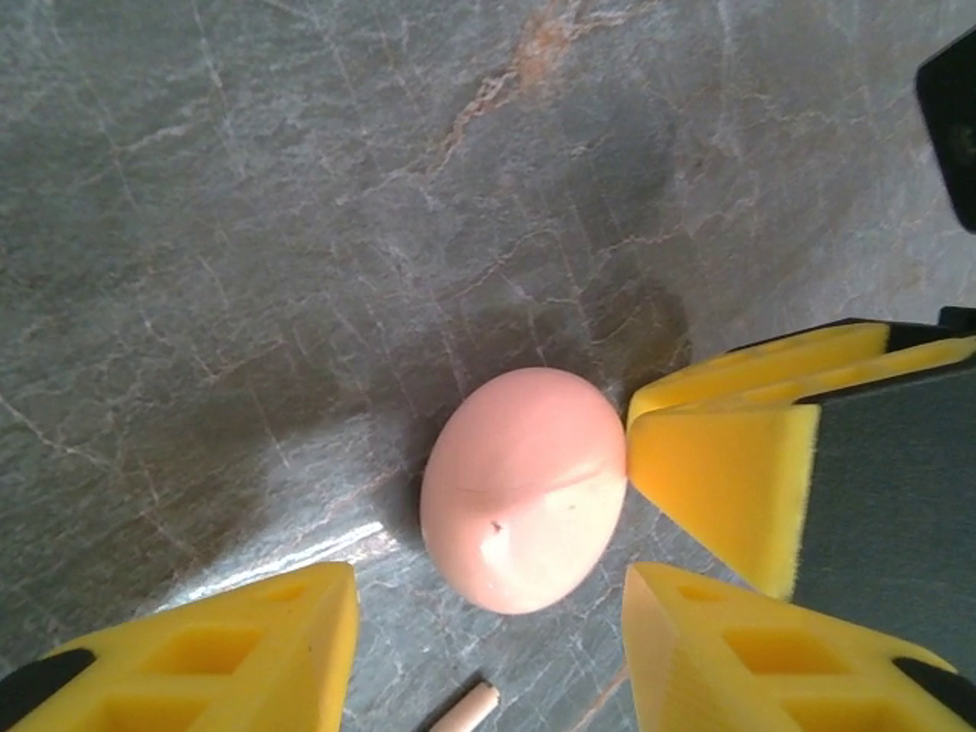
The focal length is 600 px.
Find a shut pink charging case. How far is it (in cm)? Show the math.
Location: (523, 488)
Edges: (468, 600), (580, 376)
Size in pixels = √((580 − 468)² + (600 − 376)²) = 250 px
Physical size ≈ 5.0 cm
Depth = focal length × physical size / size in pixels = 600 × 5.0 / 250 = 12.0 cm
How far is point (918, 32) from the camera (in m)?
0.212
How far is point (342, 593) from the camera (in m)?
0.086
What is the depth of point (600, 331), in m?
0.143
